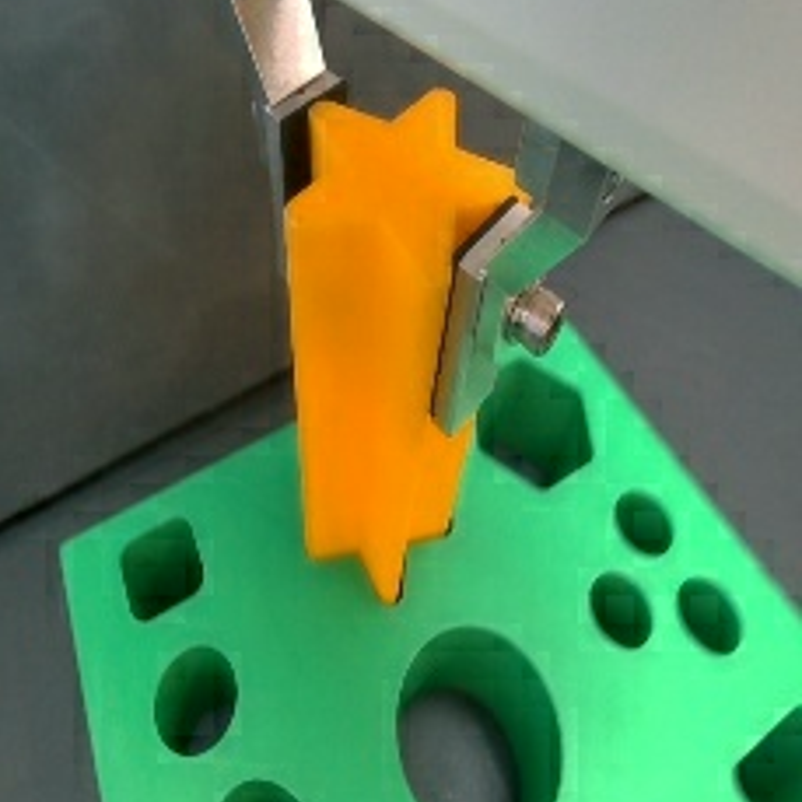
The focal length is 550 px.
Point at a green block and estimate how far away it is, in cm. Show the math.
Position in the image: (639, 667)
Edge pixels: (71, 604), (789, 604)
Apparent size = 789 - 71 = 718 px
Real size: about 24.7 cm
Depth = focal length * real size / apparent size = 550 * 24.7 / 718 = 18.9 cm
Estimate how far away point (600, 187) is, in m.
0.089
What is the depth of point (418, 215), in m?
0.116
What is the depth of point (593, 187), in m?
0.090
